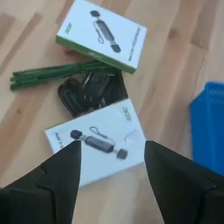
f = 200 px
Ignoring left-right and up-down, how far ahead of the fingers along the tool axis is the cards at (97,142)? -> 129 millimetres
